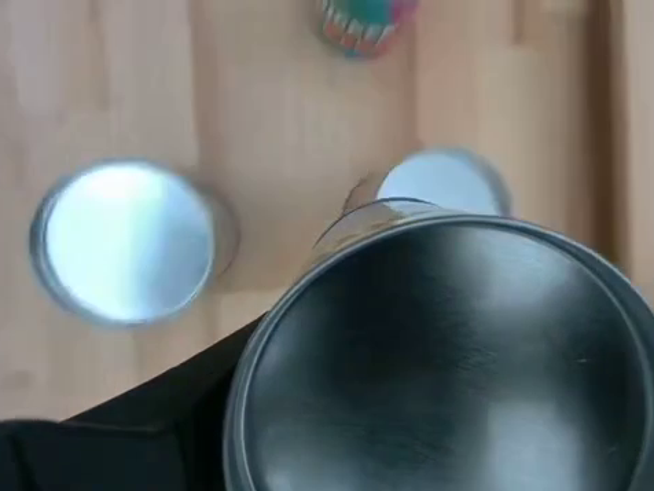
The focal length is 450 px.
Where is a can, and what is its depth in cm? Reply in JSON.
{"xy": [133, 234], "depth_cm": 17.2}
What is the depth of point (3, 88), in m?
0.241
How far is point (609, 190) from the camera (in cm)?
33.1
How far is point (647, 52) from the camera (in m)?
0.277
